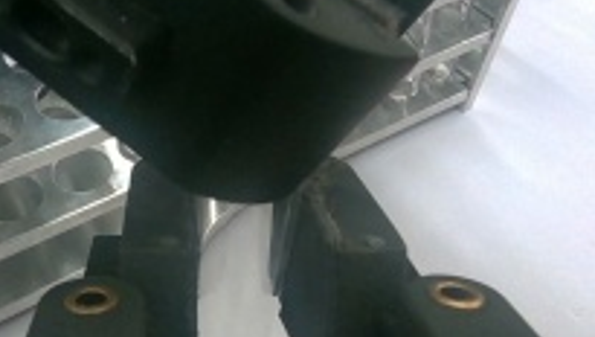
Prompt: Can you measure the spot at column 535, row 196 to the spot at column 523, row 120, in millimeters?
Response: Just about 46 mm.

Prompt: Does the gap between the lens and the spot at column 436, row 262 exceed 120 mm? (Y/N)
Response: Y.

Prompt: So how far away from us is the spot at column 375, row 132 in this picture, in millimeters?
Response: Around 266 mm.

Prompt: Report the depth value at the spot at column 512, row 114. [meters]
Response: Its depth is about 0.303 m.

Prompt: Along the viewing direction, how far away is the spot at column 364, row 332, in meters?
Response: Somewhere near 0.080 m.

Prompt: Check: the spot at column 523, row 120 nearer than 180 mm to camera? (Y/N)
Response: N.

